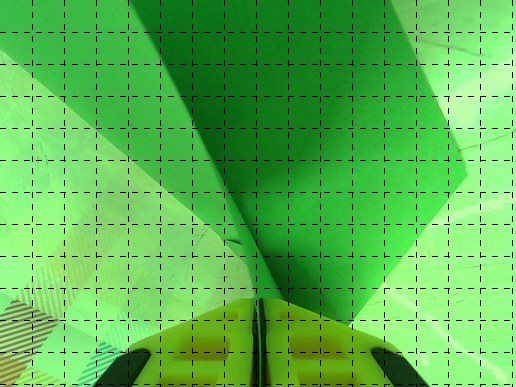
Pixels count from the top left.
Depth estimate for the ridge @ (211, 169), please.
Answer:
approximately 10.3 centimetres
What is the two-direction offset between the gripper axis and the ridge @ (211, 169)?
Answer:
1.5 centimetres to the left, then 3.4 centimetres up
